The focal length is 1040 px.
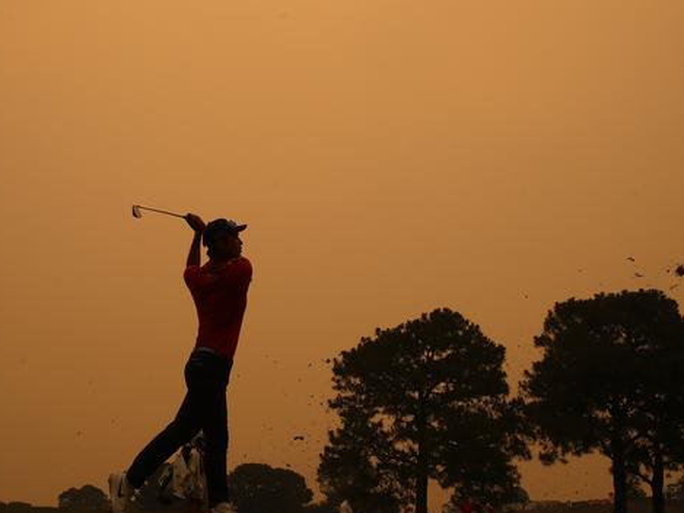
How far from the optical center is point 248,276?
31.4 ft

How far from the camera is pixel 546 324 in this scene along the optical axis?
2193 inches

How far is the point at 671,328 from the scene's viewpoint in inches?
2051

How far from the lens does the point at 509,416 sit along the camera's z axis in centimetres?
5489

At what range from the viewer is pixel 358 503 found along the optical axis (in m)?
56.5

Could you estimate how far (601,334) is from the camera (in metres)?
53.5

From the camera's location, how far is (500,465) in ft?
177

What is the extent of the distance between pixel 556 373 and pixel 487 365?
4.82 meters

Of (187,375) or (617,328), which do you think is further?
(617,328)

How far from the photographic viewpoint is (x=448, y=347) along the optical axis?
57.5 metres

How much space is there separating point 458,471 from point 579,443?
647 cm

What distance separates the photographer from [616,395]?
51716 millimetres

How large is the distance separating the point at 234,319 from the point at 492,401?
4764cm

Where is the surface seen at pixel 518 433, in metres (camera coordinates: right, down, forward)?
(9.28, 9.33, 54.71)

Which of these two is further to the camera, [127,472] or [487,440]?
[487,440]

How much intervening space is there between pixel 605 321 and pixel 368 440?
14179 millimetres

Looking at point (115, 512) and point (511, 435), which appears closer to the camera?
point (115, 512)

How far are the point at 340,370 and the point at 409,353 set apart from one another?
4.13 meters

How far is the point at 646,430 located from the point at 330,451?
17.0 m

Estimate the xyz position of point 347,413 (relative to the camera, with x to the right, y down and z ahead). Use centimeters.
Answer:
(32, 873, 5764)

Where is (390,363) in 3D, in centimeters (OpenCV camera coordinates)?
(266, 594, 5744)
